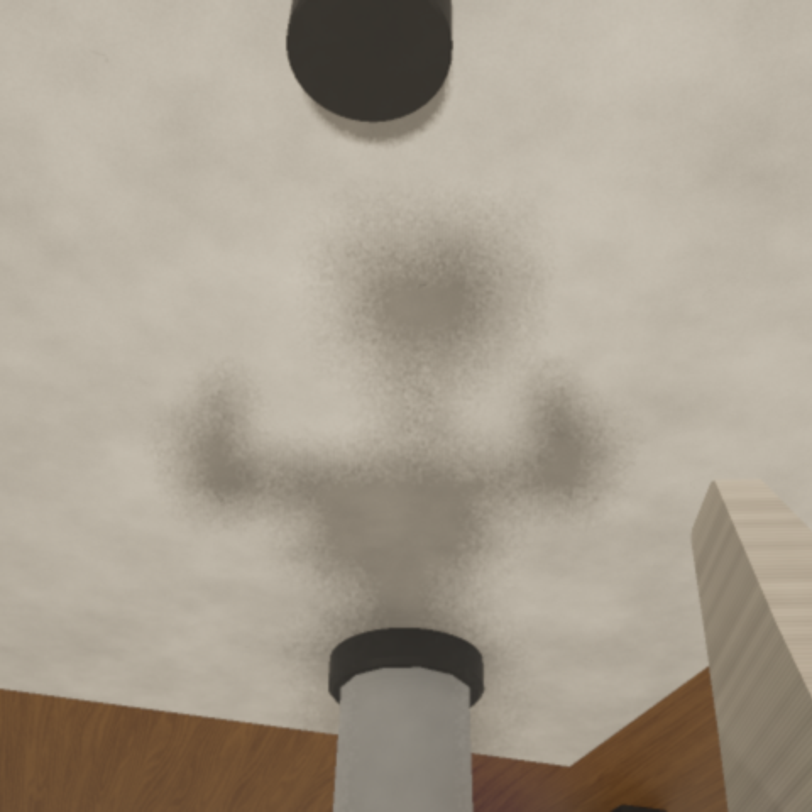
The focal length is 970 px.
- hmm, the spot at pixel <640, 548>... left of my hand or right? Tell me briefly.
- The spot at pixel <640, 548>? right.
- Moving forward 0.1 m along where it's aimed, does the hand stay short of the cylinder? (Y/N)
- Y
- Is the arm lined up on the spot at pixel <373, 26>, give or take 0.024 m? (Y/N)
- Y
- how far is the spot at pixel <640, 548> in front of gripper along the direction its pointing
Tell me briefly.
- Roughly 0.173 m.
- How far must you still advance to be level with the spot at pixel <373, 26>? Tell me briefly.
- About 0.143 m, forward only.
